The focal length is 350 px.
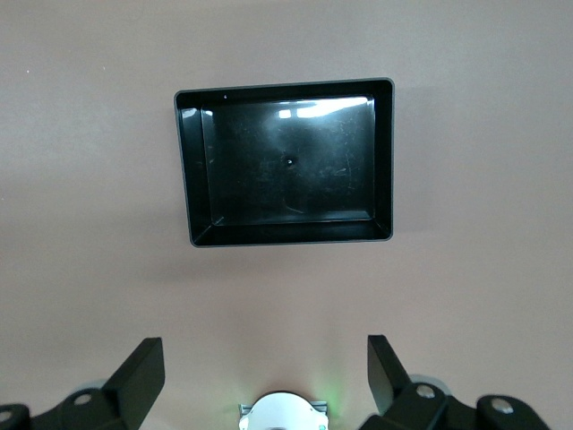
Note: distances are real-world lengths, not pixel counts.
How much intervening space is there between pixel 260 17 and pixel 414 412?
0.613 m

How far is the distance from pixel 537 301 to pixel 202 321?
0.646 m

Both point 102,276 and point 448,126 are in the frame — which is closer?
point 448,126

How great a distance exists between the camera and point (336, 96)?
58.8cm

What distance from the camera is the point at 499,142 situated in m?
0.588

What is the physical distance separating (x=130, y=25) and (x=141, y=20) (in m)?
0.021

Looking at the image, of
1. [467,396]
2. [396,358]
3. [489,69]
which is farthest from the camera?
[467,396]

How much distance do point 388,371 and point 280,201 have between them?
526 millimetres

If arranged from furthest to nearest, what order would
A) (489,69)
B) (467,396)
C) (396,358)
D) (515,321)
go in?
(467,396) → (515,321) → (489,69) → (396,358)

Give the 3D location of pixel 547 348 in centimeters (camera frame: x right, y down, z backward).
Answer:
(50.2, 25.5, -66.6)

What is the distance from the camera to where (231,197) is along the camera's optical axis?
0.639 meters

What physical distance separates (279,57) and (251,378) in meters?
0.624

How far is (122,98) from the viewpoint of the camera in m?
0.608

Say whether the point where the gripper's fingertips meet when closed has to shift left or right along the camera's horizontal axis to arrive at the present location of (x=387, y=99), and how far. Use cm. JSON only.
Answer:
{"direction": "right", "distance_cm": 15.9}

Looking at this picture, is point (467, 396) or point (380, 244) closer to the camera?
point (380, 244)

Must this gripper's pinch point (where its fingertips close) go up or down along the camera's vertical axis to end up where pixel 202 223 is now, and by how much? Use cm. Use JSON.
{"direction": "up", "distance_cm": 4.7}

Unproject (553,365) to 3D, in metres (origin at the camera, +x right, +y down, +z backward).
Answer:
(0.520, 0.293, -0.674)

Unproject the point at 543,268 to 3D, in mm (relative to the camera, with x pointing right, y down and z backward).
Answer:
(470, 96, -631)

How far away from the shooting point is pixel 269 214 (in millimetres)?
642

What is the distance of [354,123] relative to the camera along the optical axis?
598 millimetres

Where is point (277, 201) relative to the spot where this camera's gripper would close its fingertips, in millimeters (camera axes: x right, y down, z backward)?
(-11, -88, -472)

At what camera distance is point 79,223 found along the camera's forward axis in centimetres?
66.3

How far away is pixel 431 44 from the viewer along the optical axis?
0.561 metres

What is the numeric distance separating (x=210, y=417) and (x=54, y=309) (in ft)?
1.313

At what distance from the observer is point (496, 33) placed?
55.1 centimetres

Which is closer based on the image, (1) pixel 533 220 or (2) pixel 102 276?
(1) pixel 533 220

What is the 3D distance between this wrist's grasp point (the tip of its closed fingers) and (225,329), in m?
0.571
